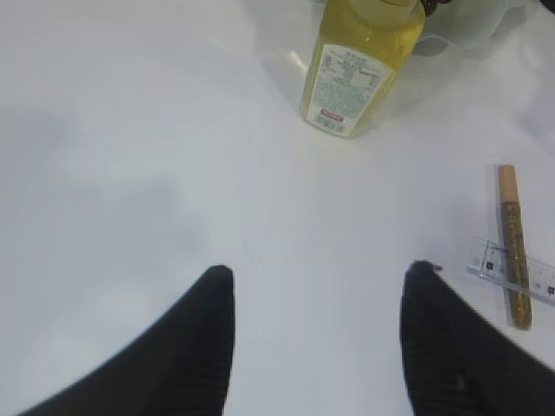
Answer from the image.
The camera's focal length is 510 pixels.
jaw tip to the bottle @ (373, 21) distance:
0.209 metres
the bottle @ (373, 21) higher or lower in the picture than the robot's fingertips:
higher
